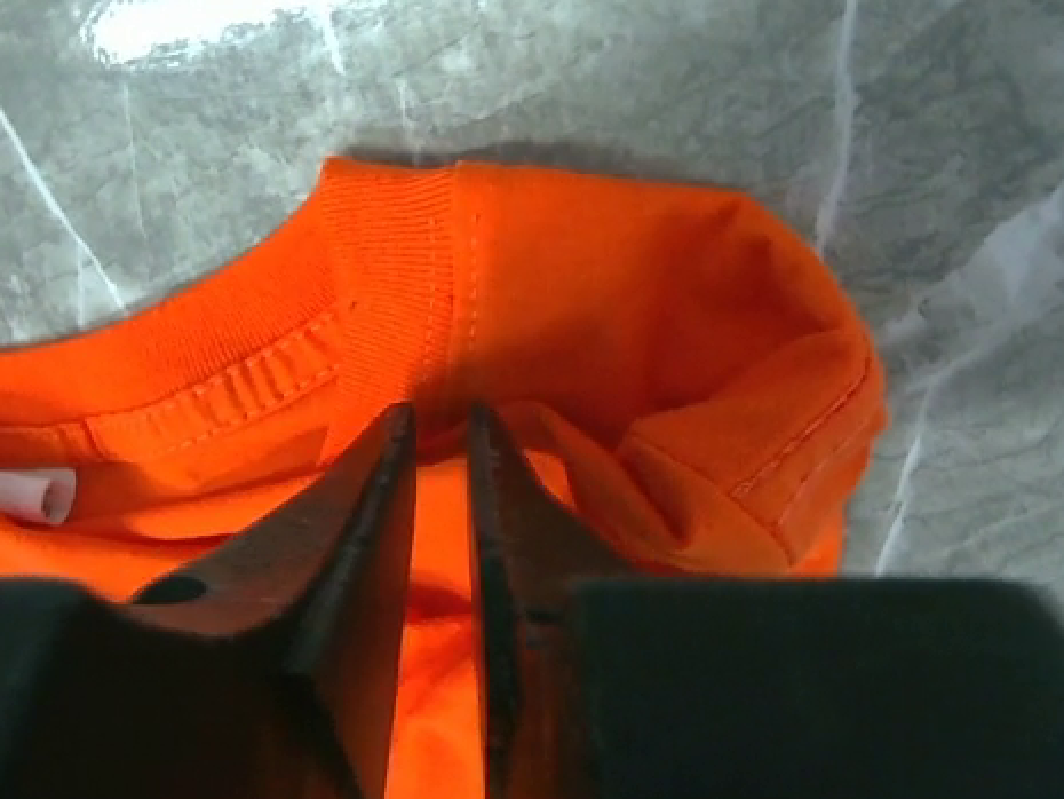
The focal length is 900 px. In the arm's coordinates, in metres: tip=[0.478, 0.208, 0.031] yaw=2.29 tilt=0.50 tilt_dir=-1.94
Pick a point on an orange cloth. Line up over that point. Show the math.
Orange cloth: at (678, 365)
Spot straight below the gripper: (439, 427)
Gap right in the image ≈ 0.037 m
Gap up in the image ≈ 0.015 m
Image right, in the arm's axes = (cos(yaw), sin(yaw)) = (cos(2.29), sin(2.29)) = (-0.659, 0.752)
Image up, in the arm's axes = (-sin(yaw), cos(yaw)) = (-0.752, -0.659)
Move = gap right * image right + gap up * image up = 0.037 * (-0.659, 0.752) + 0.015 * (-0.752, -0.659) = (-0.036, 0.018) m
Target = tip + move = (0.478, 0.208) + (-0.036, 0.018) = (0.442, 0.226) m
Length of the move = sqrt((-0.036)^2 + 0.018^2) = 0.040 m
Lined up already (within 0.02 m)? 0.040 >= 0.02, so no
